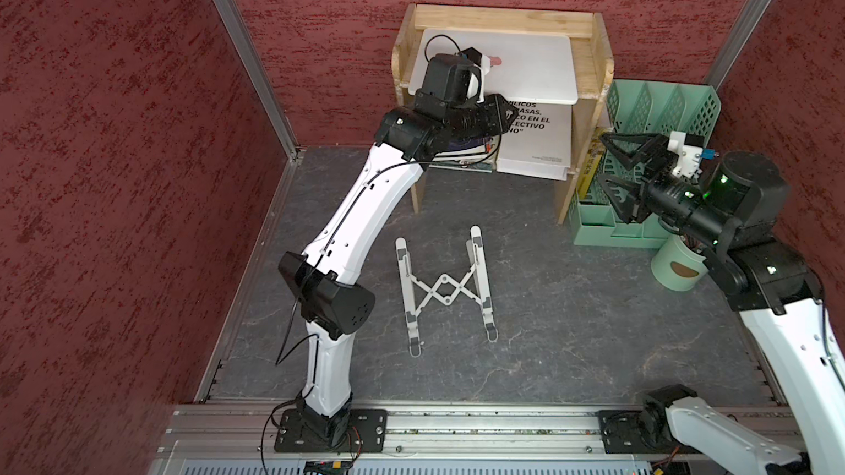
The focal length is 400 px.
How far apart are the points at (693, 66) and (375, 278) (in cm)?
98.4
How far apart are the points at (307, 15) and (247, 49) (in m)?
0.179
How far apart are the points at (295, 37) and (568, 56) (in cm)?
66.6
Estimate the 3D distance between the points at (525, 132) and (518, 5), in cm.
29.2
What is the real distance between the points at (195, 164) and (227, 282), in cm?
29.8
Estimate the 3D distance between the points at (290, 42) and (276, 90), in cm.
17.3
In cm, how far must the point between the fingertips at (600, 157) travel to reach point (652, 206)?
11.2
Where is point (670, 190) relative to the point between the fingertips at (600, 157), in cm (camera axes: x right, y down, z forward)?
6.0, 4.9, -9.4
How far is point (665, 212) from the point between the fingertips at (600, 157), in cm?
13.2
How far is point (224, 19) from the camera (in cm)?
91.9
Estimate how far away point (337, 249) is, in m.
0.487
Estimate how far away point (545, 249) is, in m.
1.014
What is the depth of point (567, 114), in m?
0.952
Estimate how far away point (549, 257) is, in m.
1.004
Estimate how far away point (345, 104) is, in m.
1.141
